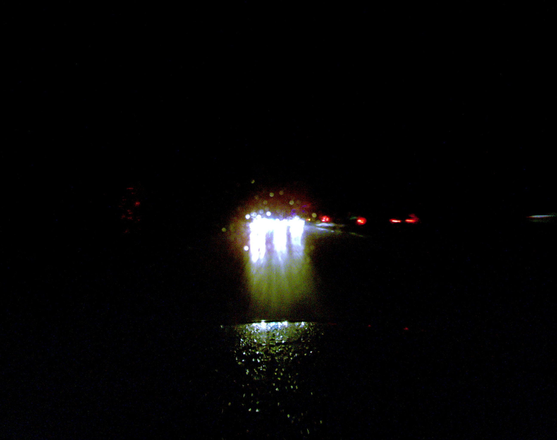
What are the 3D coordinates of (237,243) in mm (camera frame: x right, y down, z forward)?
(-3269, 1654, 15075)

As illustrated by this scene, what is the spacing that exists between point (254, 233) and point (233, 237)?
17.0ft

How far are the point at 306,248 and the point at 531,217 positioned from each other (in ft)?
55.6

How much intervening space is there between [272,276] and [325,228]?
1160 inches

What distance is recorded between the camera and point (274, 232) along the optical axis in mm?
27565

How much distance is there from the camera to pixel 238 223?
167 ft

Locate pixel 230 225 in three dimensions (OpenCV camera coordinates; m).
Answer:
(-9.73, 0.72, 38.46)

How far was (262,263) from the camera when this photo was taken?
7660mm

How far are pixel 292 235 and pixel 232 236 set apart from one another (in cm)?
706

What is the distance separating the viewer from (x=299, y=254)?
31.3 ft

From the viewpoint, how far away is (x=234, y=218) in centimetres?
4580

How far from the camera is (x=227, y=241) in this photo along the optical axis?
1699 cm

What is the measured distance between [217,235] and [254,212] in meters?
41.5

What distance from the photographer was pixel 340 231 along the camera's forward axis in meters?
22.1

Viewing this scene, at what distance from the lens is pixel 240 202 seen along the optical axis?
43.5 m

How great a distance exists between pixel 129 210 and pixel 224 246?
30.3 feet

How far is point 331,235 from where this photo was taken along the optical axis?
1869 centimetres

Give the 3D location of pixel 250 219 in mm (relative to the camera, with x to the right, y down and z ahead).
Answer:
(-10498, -946, 69485)
